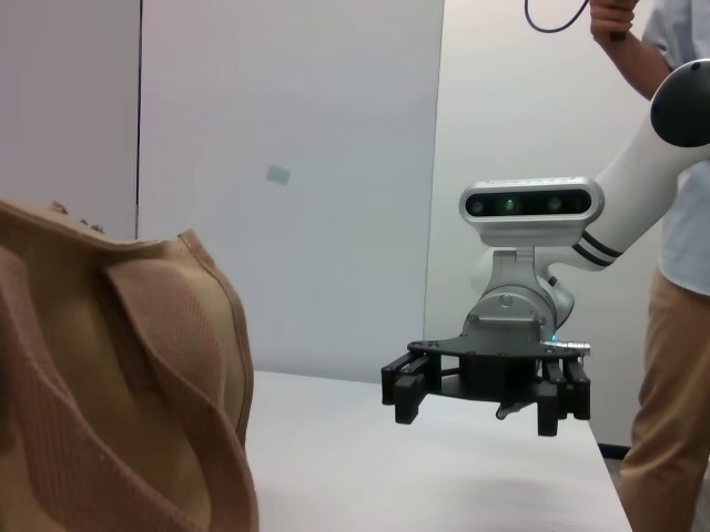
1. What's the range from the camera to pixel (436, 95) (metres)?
About 0.861 metres from the camera.
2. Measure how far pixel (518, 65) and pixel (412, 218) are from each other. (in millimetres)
About 1724 millimetres apart.
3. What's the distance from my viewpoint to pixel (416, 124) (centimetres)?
It's about 86.5 centimetres away.
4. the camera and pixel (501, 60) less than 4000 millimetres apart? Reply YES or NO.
YES.
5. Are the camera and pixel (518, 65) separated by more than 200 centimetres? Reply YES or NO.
YES.
